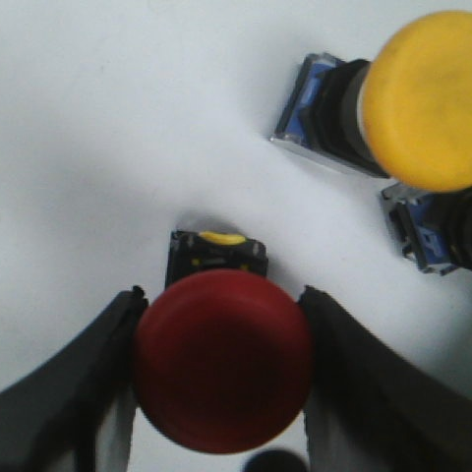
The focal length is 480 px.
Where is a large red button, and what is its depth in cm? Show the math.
Pixel: (224, 341)
Edge pixels: (223, 269), (223, 452)
Apparent size = 452 - 269 = 183 px
Physical size ≈ 3.8 cm
Depth = focal length * physical size / apparent size = 480 * 3.8 / 183 = 10.0 cm
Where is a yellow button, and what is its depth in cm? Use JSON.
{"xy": [447, 95], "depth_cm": 10.3}
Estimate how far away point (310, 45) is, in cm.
17.3
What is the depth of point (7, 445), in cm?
5.9
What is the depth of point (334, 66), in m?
0.155
